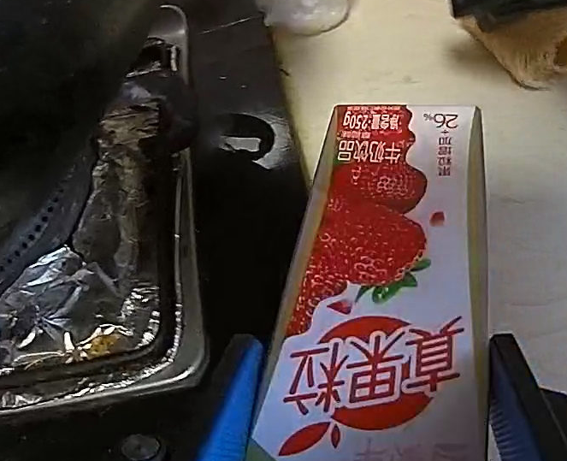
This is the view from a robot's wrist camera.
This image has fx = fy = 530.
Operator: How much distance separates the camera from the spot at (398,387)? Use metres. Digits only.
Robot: 0.106
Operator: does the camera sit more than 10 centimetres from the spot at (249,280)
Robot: Yes
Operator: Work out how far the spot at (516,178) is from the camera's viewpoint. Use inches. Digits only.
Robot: 9.2
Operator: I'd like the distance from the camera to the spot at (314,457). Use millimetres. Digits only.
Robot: 101
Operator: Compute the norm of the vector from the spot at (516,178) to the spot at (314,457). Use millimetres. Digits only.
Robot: 184
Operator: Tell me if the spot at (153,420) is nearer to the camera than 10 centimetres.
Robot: No
